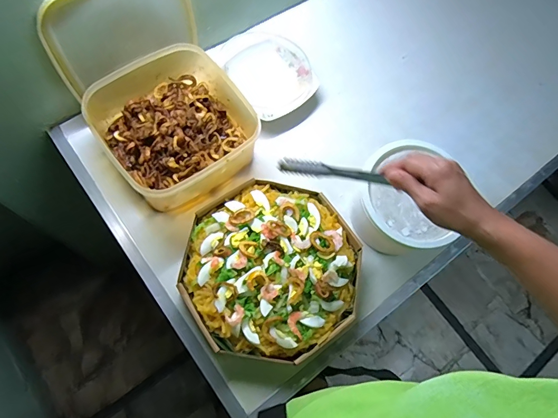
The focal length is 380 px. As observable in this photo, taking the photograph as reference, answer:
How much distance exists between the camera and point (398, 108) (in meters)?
0.766

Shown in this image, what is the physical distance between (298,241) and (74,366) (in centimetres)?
95.6

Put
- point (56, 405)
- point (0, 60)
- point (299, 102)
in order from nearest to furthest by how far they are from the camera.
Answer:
point (0, 60), point (299, 102), point (56, 405)

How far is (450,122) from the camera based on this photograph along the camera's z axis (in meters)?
0.758

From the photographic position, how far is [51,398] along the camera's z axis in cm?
111.6

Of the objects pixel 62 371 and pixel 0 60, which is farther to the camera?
pixel 62 371

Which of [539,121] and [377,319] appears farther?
[539,121]

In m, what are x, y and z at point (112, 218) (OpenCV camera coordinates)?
(-0.257, 0.014, 0.588)

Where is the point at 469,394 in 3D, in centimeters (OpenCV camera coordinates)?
(11.0, 10.7, 22.0)

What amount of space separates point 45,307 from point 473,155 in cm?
125.1

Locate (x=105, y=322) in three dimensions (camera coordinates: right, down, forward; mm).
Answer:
(-538, 355, 1187)

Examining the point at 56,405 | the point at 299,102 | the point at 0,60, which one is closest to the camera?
the point at 0,60

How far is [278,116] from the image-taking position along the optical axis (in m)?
0.669

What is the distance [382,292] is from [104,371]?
37.00 inches

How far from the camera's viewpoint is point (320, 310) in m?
0.531

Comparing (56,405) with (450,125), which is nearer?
(450,125)

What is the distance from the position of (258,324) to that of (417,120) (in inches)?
20.19

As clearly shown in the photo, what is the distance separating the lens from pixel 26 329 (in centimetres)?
115.9

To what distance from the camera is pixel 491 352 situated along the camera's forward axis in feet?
4.151

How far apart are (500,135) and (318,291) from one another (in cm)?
50.0

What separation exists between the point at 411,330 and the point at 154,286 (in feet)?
3.270

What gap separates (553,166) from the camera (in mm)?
707

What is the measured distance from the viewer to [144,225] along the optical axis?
1.917ft
